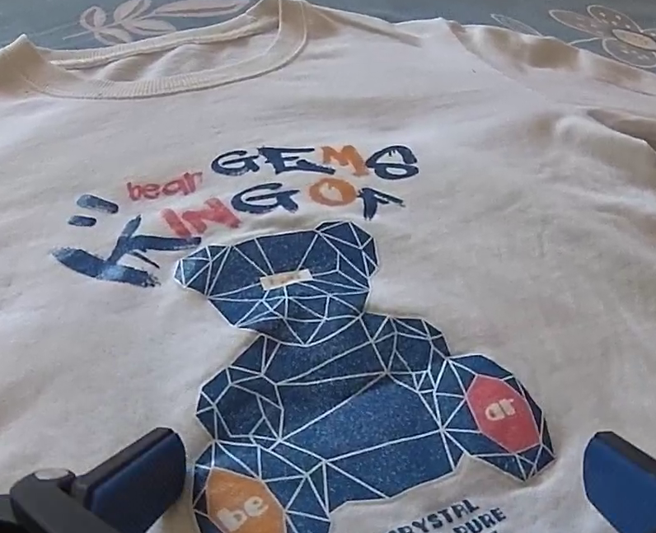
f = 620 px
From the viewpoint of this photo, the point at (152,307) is 0.187 m away.
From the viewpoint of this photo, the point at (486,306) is 0.200 m away.
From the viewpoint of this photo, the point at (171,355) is 0.174 m away.
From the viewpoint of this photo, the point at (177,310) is 0.187 m away.
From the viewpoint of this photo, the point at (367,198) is 0.237 m away.
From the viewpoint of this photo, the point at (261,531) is 0.135 m away.
